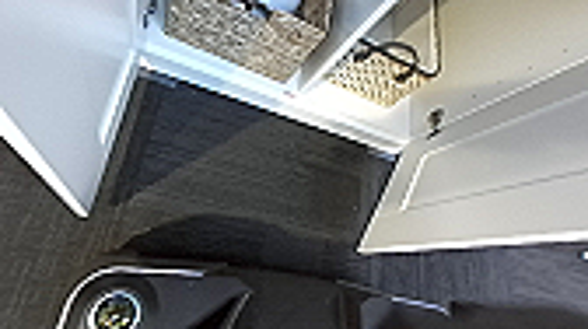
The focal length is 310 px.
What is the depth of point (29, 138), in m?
0.290
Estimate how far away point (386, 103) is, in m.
0.930
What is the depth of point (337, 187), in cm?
89.2
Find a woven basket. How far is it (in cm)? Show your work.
Position in the image: (267, 43)
Edge pixels: (180, 40), (320, 40)
Span in the image = 320 − 180 = 140 px
Physical span ≈ 30.3 cm
Depth = focal length × physical span / span in the image = 310 × 30.3 / 140 = 67.1 cm
